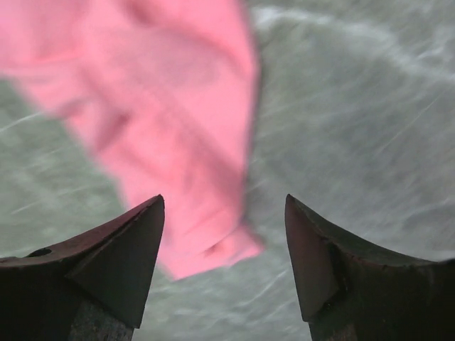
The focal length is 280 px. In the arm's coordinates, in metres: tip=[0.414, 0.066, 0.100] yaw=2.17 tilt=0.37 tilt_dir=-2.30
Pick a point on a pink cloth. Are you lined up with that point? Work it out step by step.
Pink cloth: pixel (149, 79)
Where the gripper would land: (236, 143)
Offset right in the image ~ -0.058 m
Offset up in the image ~ 0.050 m
Image right, in the arm's axes = (cos(yaw), sin(yaw)) = (cos(2.17), sin(2.17)) = (-0.564, 0.826)
Image up, in the arm's axes = (-sin(yaw), cos(yaw)) = (-0.826, -0.564)
Move = offset right * image right + offset up * image up = -0.058 * (-0.564, 0.826) + 0.050 * (-0.826, -0.564) = (-0.009, -0.076) m
Target = tip + move = (0.414, 0.066) + (-0.009, -0.076) = (0.405, -0.010) m
Length of the move = sqrt((-0.009)**2 + (-0.076)**2) = 0.077 m
Lined up (within 0.02 m)? 0.077 >= 0.02, so no
